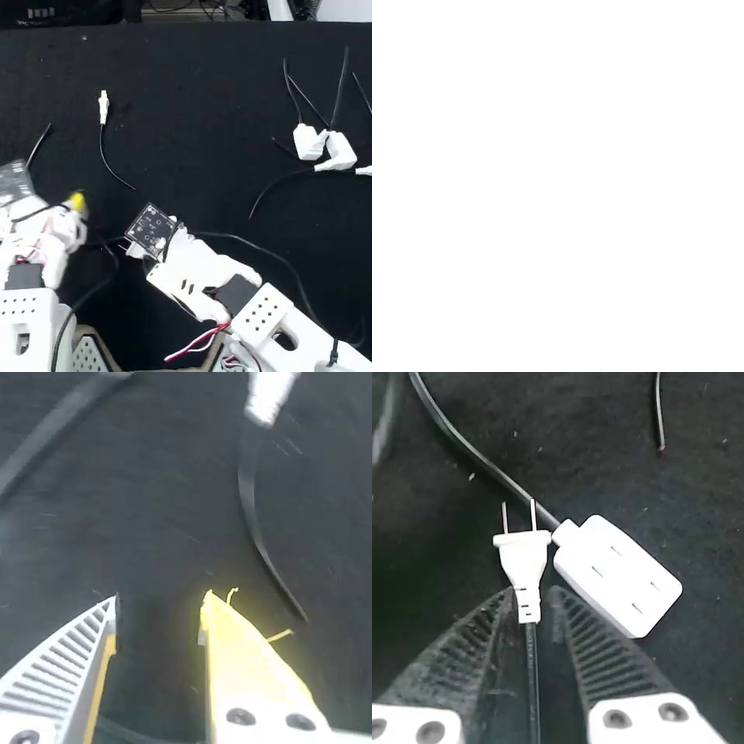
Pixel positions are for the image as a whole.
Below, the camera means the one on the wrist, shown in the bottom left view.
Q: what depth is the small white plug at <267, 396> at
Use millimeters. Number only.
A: 248
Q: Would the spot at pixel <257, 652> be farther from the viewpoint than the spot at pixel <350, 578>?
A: No.
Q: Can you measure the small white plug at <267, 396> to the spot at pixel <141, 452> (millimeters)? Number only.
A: 107
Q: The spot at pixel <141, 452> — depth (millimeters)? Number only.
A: 200
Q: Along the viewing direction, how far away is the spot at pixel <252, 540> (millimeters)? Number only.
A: 209
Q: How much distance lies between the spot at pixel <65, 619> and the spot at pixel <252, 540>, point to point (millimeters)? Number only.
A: 113
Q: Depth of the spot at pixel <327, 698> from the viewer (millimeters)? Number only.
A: 195
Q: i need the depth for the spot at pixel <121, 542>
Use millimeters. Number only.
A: 180
